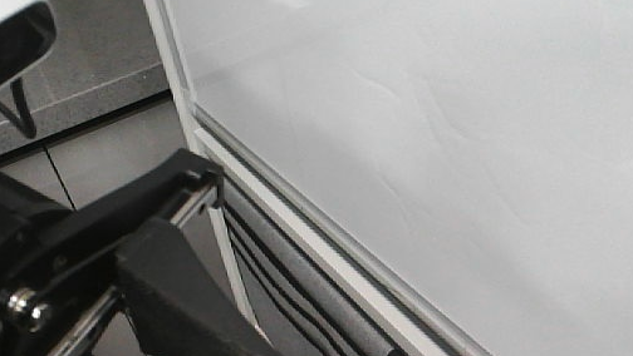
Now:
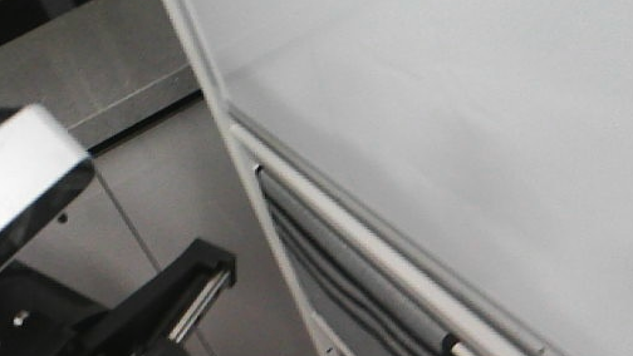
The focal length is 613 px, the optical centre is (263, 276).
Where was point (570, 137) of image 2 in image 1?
[540, 159]
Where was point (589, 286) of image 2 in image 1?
[541, 304]
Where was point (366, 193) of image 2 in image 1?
[329, 204]
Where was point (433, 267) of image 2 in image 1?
[389, 281]
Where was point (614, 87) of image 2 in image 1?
[587, 113]
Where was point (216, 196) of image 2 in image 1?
hidden
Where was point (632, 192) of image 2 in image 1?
[592, 214]
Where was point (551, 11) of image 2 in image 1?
[536, 37]
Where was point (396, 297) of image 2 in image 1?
[346, 310]
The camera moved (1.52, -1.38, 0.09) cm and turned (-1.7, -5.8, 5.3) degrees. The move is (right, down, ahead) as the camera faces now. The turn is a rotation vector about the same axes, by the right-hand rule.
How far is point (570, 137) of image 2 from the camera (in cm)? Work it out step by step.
Match in image 1: (540, 159)
Lens distortion: small
Without the rotation = (540, 159) rotated by (1.7, 5.8, -5.3) degrees = (607, 104)
Shift in x = 607 - 570 = 37 px
Pixels from centre = 607 - 263 = 344 px
Depth = (focal length · move right - pixels from centre · move ahead) / shift = (613 · 1.52 - 344 · 0.09) / 37 = (931.76 - 30.96) / 37 = 900.8 / 37 = 24.3 cm
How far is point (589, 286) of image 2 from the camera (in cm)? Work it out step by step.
Match in image 1: (541, 304)
Lens distortion: small
Without the rotation = (541, 304) rotated by (1.7, 5.8, -5.3) degrees = (620, 257)
Shift in x = 620 - 589 = 31 px
Pixels from centre = 620 - 263 = 357 px
Depth = (focal length · move right - pixels from centre · move ahead) / shift = (613 · 1.52 - 357 · 0.09) / 31 = (931.76 - 32.13) / 31 = 899.63 / 31 = 29.0 cm
